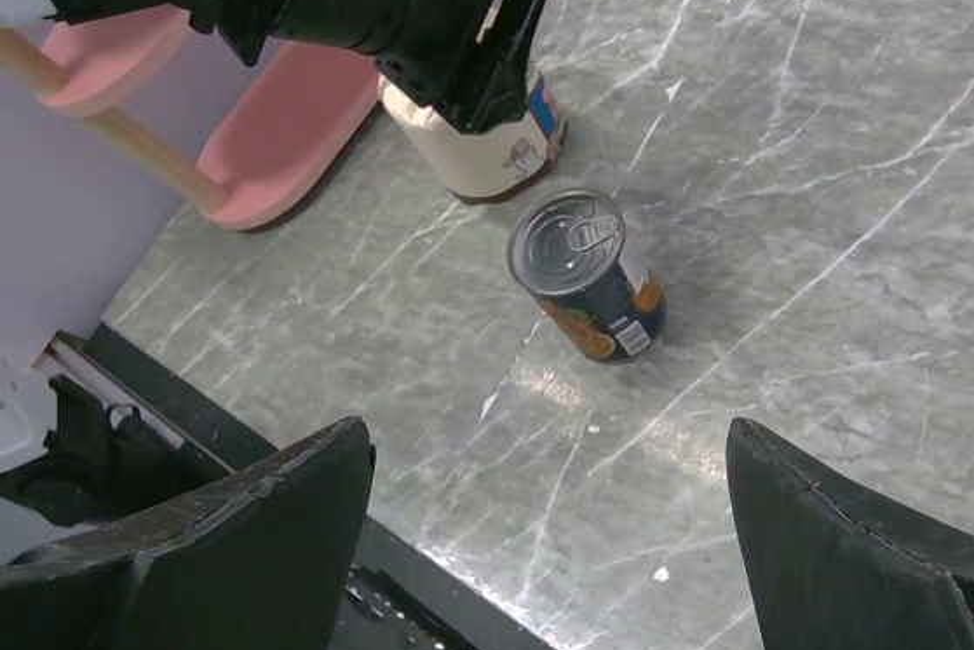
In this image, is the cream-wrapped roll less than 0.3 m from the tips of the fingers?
No
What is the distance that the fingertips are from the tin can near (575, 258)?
0.264 m
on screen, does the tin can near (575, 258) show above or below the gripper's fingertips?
Above
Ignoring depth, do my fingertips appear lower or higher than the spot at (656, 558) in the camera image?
Higher
